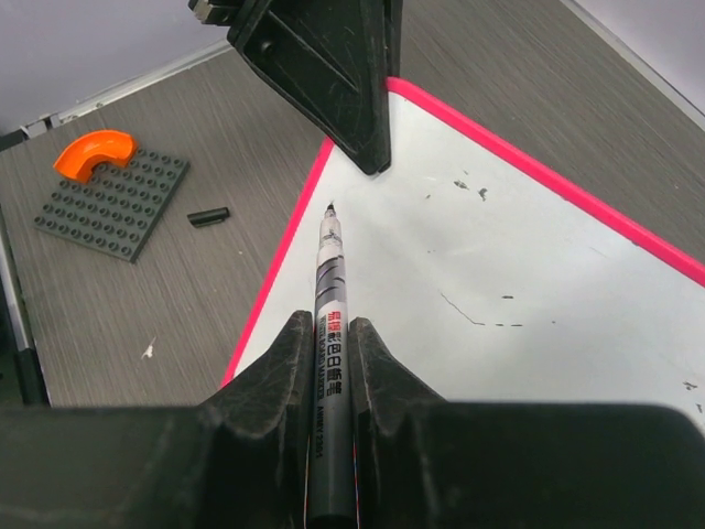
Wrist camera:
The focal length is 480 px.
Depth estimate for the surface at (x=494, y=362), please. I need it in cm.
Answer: 23.8 cm
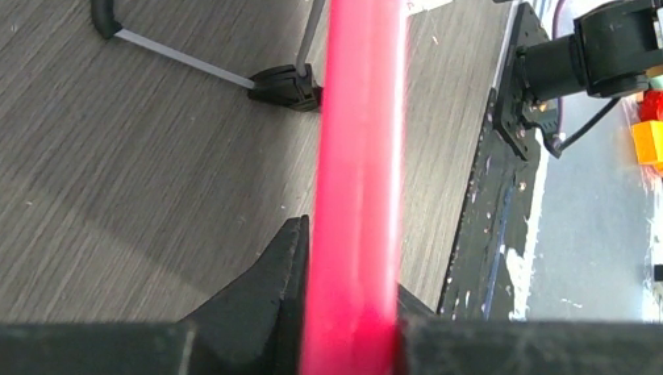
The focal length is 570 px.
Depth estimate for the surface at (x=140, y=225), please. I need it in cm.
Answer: 27.5 cm
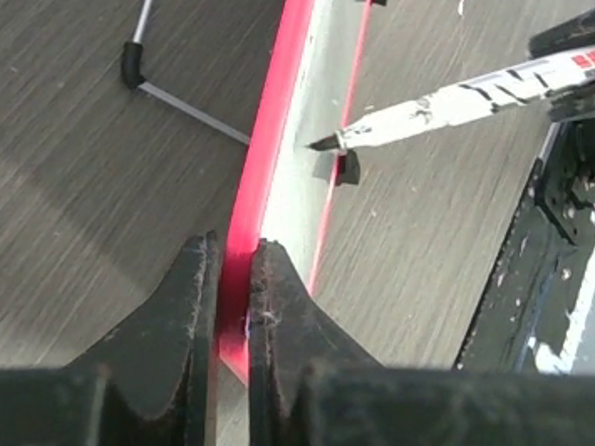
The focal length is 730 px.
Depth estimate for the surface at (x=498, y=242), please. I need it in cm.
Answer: 61.2 cm
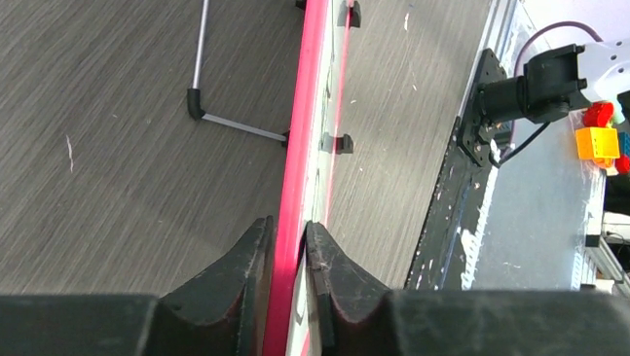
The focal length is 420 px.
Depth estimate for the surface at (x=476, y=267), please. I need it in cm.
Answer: 61.5 cm
